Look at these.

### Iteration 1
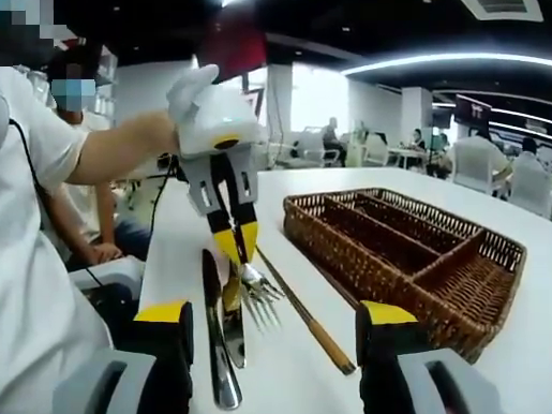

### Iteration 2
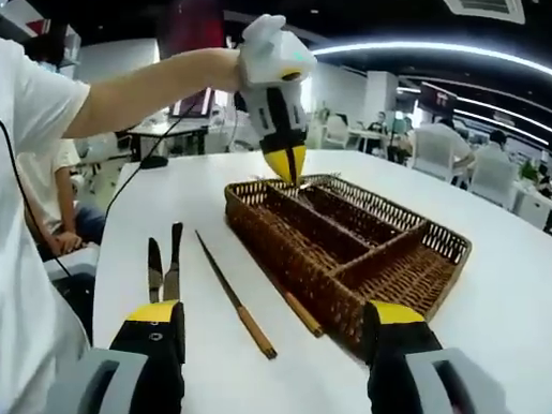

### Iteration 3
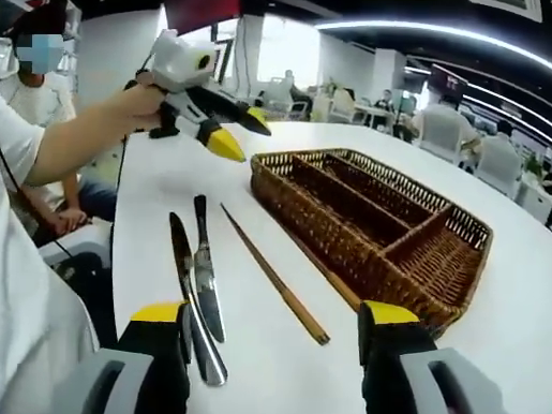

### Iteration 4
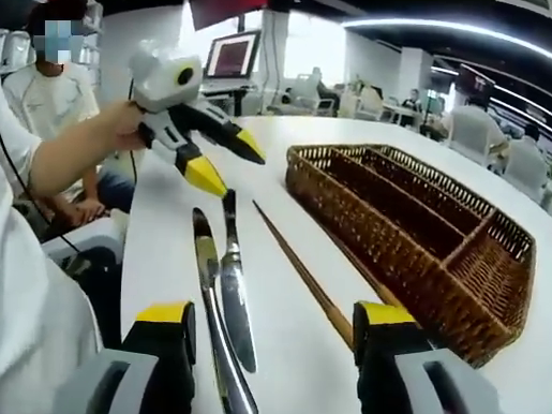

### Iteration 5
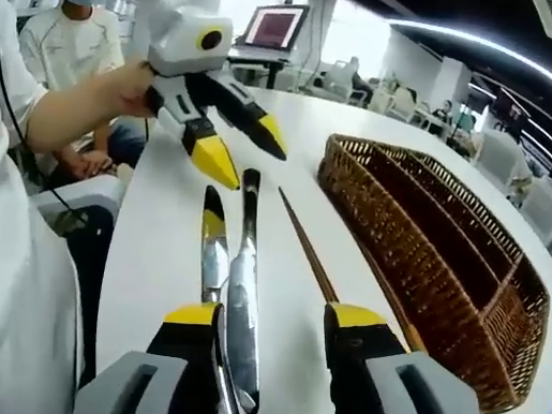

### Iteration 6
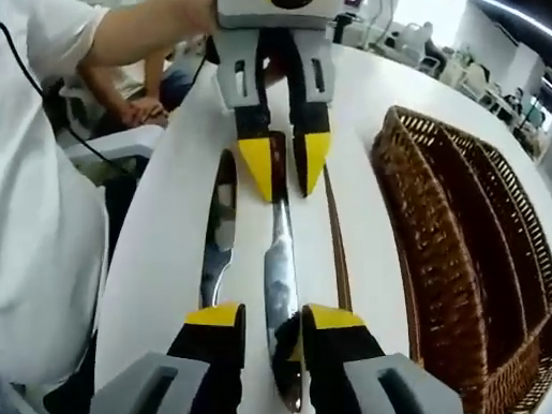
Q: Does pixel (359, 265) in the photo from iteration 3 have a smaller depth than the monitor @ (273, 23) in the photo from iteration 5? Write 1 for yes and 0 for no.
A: 1
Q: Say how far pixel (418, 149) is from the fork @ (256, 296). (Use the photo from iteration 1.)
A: about 14.4 feet
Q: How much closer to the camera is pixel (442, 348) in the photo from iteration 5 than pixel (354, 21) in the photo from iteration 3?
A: 10.1 feet
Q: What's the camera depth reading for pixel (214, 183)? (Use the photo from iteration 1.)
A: about 0.7 feet
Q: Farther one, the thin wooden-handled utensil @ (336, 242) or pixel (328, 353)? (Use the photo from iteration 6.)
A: the thin wooden-handled utensil @ (336, 242)
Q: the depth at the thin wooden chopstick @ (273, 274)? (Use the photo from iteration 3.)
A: about 0.7 feet
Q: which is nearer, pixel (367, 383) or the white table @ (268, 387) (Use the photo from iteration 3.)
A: pixel (367, 383)
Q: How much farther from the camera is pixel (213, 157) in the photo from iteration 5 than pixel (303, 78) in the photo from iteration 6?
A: 0.1 feet
